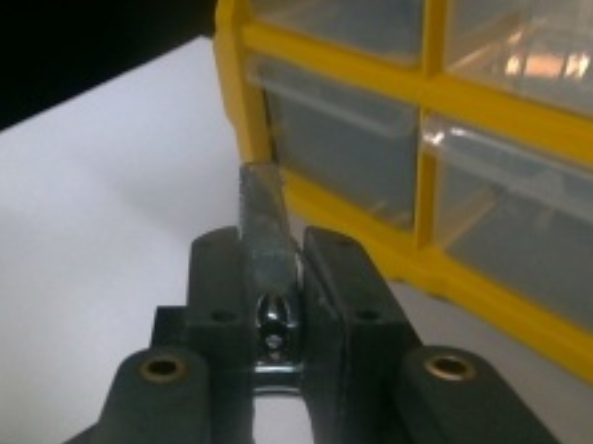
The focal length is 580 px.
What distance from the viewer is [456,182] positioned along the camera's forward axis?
27.6cm

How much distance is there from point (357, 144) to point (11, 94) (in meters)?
0.984

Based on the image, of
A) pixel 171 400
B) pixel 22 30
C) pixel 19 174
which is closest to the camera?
pixel 171 400

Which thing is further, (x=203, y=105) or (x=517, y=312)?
(x=203, y=105)

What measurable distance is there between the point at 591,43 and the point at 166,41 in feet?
3.969

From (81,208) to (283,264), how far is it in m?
0.352

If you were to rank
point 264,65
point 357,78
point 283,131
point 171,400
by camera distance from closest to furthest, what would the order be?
point 171,400 → point 357,78 → point 264,65 → point 283,131

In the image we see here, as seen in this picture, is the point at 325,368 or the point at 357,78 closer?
the point at 325,368

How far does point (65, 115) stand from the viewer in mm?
531

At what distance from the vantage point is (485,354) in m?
0.284

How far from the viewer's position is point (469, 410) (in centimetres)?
6.4

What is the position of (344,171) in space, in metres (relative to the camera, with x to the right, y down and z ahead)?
(0.026, -0.028, 0.333)

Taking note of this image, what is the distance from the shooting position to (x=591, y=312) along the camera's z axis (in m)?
0.254

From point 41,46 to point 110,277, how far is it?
0.915 metres

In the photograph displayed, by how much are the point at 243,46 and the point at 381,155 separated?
0.100 meters

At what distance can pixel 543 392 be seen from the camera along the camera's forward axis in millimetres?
266

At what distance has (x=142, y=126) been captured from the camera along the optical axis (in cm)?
49.4

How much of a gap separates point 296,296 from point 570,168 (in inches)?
6.31

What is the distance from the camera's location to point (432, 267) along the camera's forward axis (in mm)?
300

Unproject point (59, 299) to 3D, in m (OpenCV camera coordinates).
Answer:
(-0.146, 0.048, 0.340)

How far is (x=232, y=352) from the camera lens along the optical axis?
0.076 m

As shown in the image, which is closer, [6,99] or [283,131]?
[283,131]

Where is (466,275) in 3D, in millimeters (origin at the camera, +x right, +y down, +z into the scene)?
(81, 26, 293)
